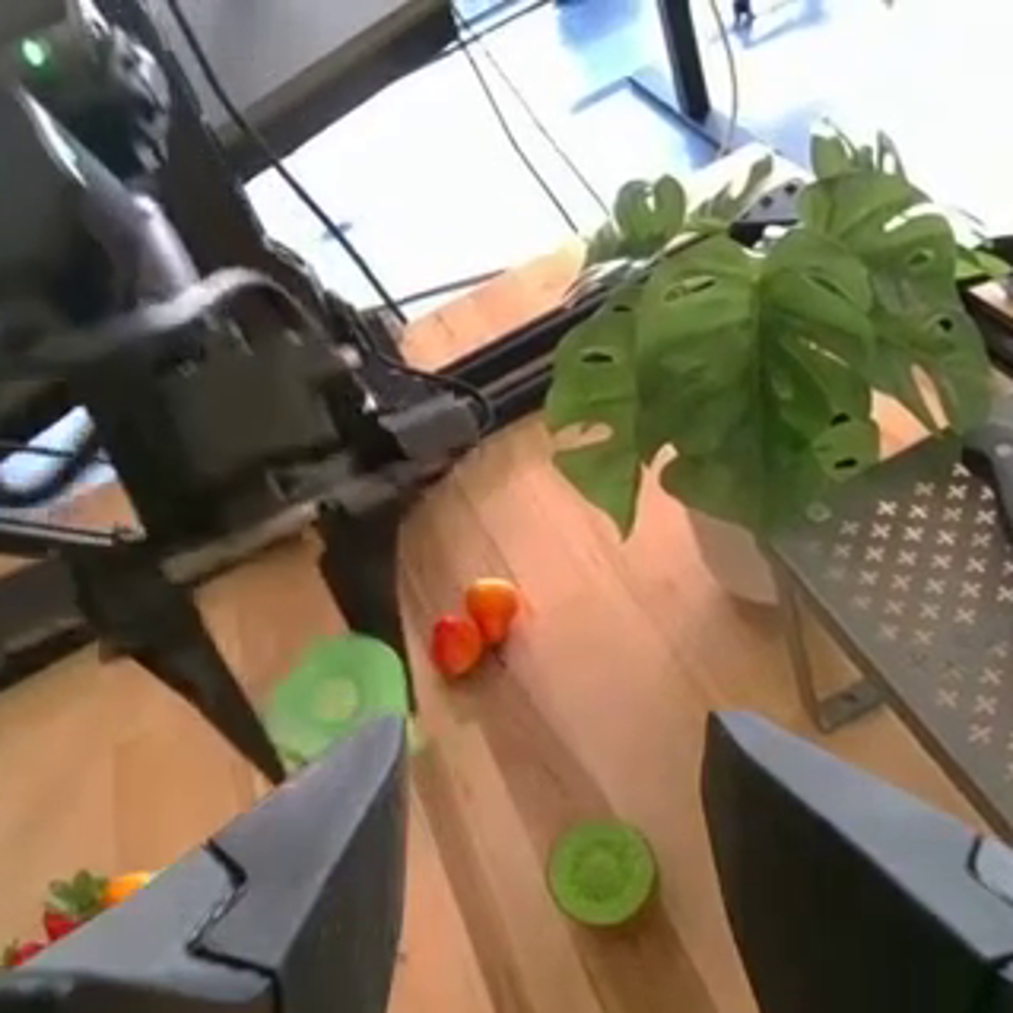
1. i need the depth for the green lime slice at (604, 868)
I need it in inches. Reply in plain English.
17.5 in or so.
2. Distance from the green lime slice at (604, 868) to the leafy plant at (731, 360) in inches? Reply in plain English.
About 8.7 in.
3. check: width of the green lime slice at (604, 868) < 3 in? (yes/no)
yes
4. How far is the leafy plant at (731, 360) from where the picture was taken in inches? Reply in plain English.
Its depth is about 14.8 in.
